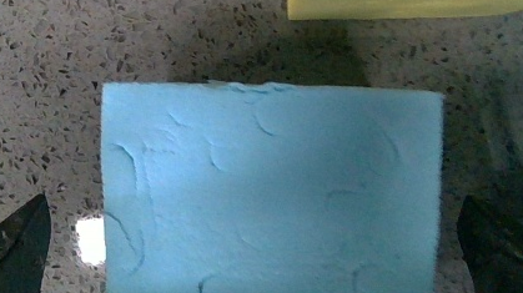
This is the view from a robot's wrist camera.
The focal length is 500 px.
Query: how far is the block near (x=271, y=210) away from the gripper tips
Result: 1.8 centimetres
